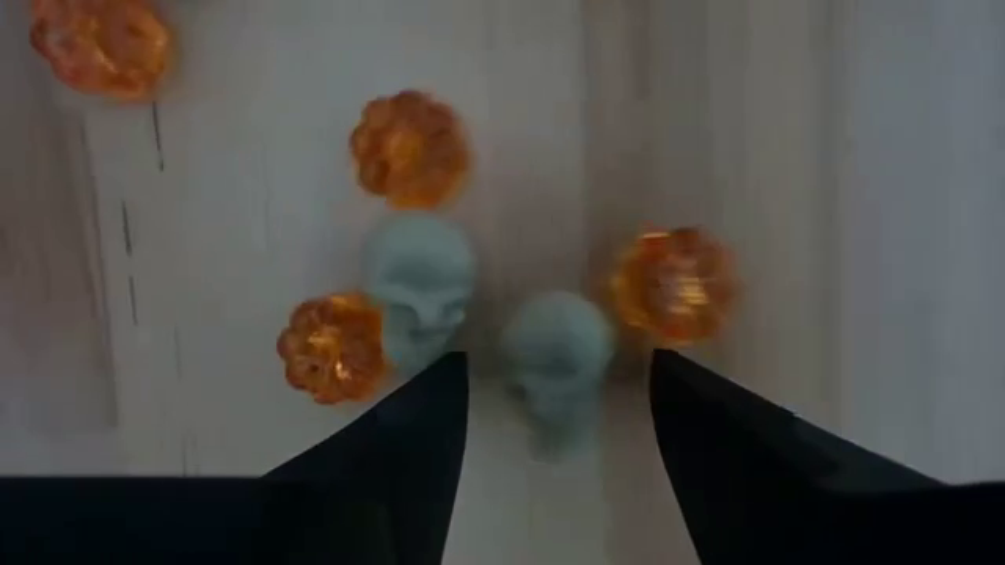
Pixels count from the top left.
[request] The orange Halloween decoration at <405, 142> width?
[a] 0.2 inches [b] 0.5 inches [c] 1.9 inches [d] 0.9 inches
[reply] [d]
[request] What would you say the width of the orange pumpkin at <330, 347> is?
[a] 1.3 inches [b] 0.9 inches
[reply] [b]
